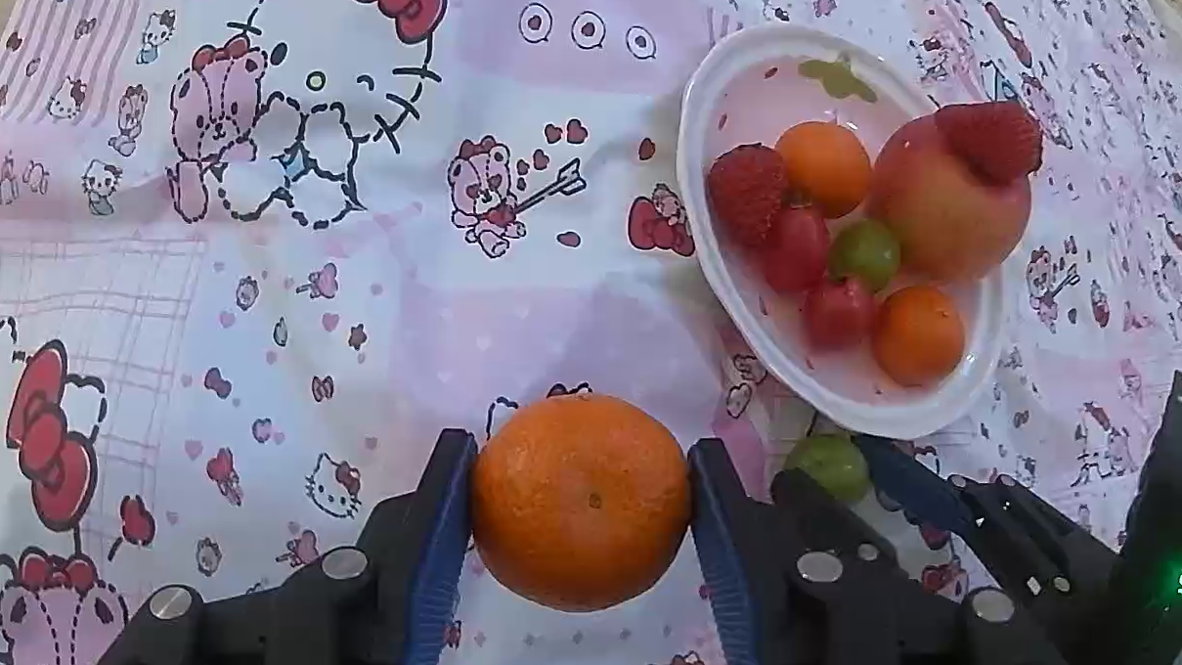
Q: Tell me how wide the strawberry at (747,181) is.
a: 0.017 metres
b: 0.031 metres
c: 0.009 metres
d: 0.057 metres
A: b
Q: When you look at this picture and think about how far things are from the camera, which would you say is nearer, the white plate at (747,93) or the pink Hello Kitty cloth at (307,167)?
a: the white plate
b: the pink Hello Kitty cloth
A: b
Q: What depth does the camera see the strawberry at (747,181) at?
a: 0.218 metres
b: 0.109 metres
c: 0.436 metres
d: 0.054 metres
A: a
